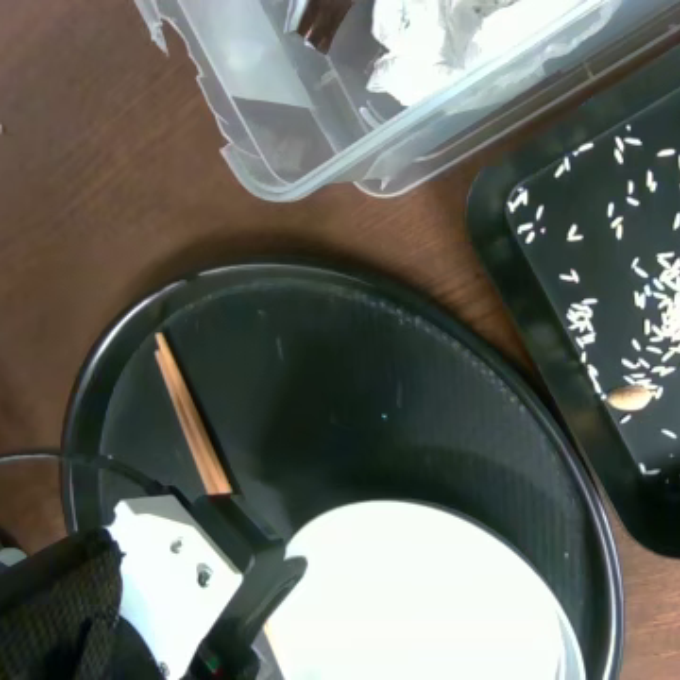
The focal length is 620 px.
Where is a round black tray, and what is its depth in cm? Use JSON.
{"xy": [363, 405], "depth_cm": 33.8}
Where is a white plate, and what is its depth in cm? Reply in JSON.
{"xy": [418, 603], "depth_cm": 35.0}
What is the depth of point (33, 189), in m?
0.40
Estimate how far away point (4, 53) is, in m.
0.38
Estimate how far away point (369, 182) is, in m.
0.31
